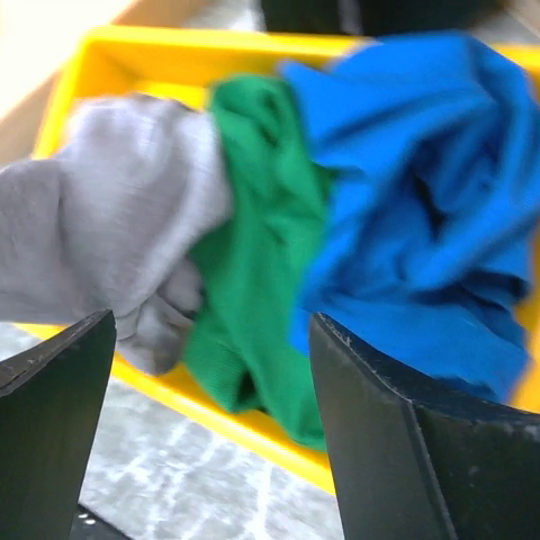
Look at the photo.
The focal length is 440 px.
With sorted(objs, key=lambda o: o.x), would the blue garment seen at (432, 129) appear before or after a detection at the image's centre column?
after
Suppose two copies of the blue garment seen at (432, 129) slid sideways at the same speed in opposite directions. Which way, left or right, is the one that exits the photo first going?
right
